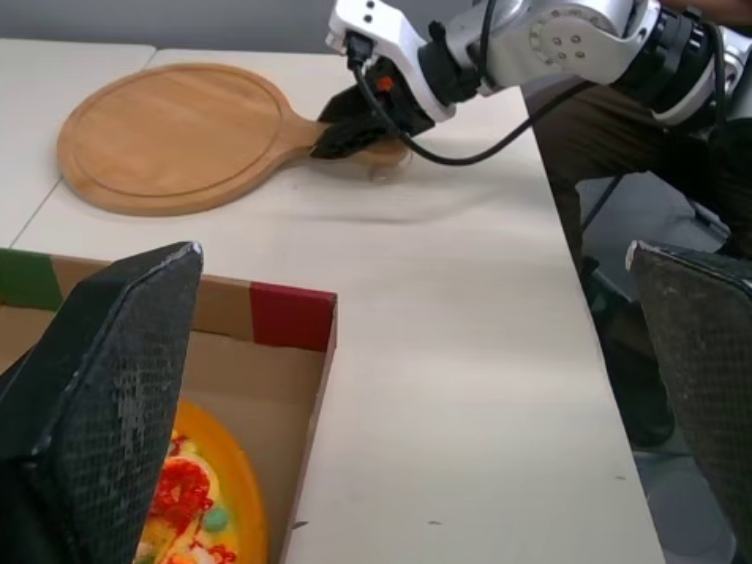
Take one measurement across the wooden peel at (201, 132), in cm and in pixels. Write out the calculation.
Real size ≈ 19.4 cm
Endpoints: (61, 168), (293, 110)
Apparent size = sqrt((293 - 61)^2 + (168 - 110)^2) = 239 px
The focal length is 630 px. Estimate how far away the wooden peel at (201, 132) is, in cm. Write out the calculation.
Depth = focal length * real size / apparent size = 630 * 19.4 / 239 = 51.1 cm
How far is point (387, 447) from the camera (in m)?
0.318
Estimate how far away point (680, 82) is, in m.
0.380
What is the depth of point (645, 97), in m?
0.397
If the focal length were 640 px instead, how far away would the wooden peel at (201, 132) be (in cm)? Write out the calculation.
Depth = focal length * real size / apparent size = 640 * 19.4 / 239 = 51.9 cm
